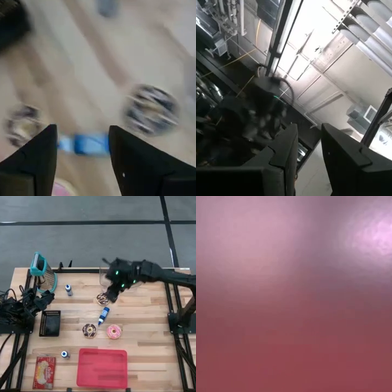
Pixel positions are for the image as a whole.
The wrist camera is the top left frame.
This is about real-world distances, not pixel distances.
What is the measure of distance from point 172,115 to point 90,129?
0.433ft

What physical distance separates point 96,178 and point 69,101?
0.144 metres

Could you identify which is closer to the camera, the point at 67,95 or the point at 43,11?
the point at 67,95

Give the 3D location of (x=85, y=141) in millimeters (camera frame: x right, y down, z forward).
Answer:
(-20, 71, 326)

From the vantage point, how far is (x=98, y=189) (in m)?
0.339

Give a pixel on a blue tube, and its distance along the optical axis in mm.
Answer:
[83,143], 326 mm

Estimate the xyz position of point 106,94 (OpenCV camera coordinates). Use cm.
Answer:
(1.5, -0.7, 37.2)

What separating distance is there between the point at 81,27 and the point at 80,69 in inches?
3.56

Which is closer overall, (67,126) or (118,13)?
(67,126)

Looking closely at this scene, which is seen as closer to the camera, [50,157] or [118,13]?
[50,157]

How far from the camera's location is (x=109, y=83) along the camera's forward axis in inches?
14.76

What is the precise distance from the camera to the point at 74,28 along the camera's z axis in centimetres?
41.1

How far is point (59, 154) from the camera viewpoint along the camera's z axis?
359 mm

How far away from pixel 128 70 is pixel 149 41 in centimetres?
6.4

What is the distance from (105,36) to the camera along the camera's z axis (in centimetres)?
39.6

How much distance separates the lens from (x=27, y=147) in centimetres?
7.3

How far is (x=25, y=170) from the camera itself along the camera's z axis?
0.188 feet

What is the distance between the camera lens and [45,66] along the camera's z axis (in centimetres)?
40.2
